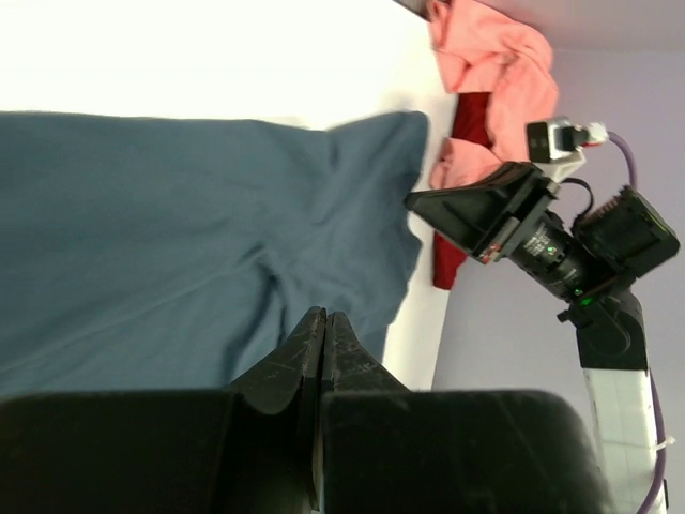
Operator: Depth ordering question: the spot at pixel (415,138) in front of the spot at pixel (319,289) relative to the camera? Return a boolean.
Robot: False
Operator: Let me know whether the spot at pixel (169,290) is farther from the camera than 0.6 meters. Return a boolean.
Robot: False
Operator: Let me know the depth of the spot at pixel (398,119). Tell me briefly.
Robot: Estimated at 0.43 meters.
